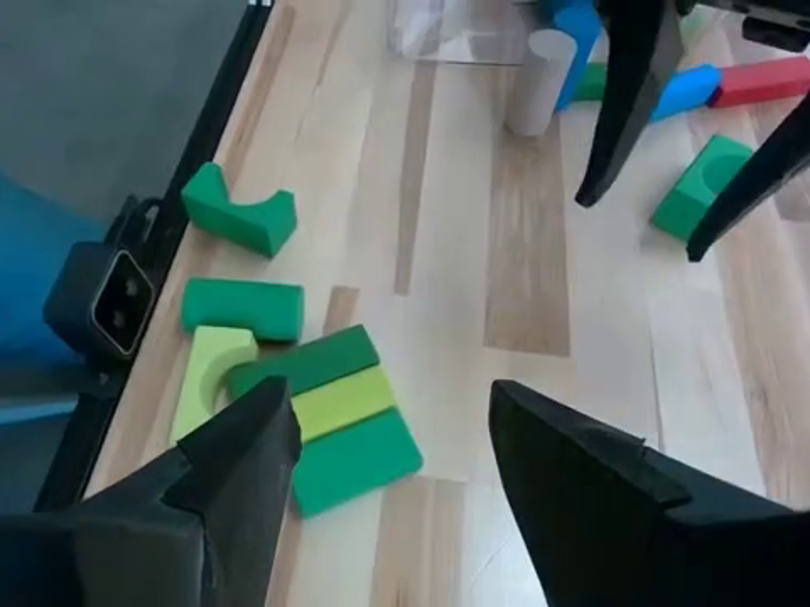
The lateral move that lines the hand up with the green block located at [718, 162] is 0.21 m to the right.
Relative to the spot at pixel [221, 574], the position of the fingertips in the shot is higher.
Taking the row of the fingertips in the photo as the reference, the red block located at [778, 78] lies above it.
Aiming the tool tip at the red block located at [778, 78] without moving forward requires 0.29 m to the right and 0.07 m up.
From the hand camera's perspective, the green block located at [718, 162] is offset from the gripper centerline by 0.02 m up.
